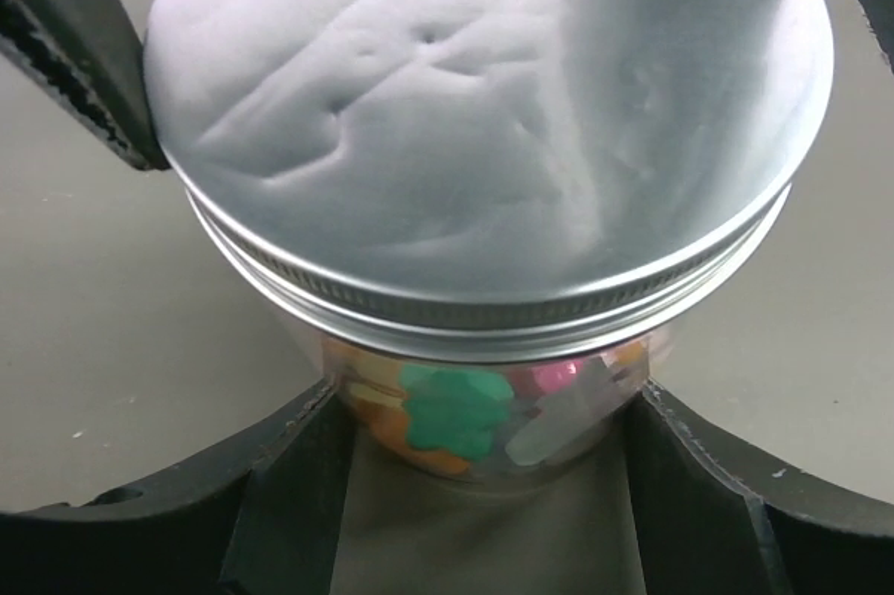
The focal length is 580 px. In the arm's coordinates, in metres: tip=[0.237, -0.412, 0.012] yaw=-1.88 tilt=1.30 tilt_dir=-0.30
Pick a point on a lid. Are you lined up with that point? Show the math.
Lid: at (461, 158)
Where the gripper would land if lowered straight down: (487, 389)
Offset right in the picture ≈ 0.004 m
Offset up in the picture ≈ -0.005 m (measured in the arm's xy plane; from this camera angle, the point appears above the landing spot)
Picture right, in the arm's axes = (cos(yaw), sin(yaw)) = (cos(-1.88), sin(-1.88)) = (-0.304, -0.953)
Picture up, in the arm's axes = (-sin(yaw), cos(yaw)) = (0.953, -0.304)
Move = offset right × picture right + offset up × picture up = 0.004 × (-0.304, -0.953) + (-0.005) × (0.953, -0.304) = (-0.006, -0.002) m
New position = tip + move = (0.237, -0.412) + (-0.006, -0.002) = (0.231, -0.414) m
Distance to move = √((-0.006)² + (-0.002)²) = 0.006 m
Lined up (within 0.02 m)? 0.006 < 0.02, so yes
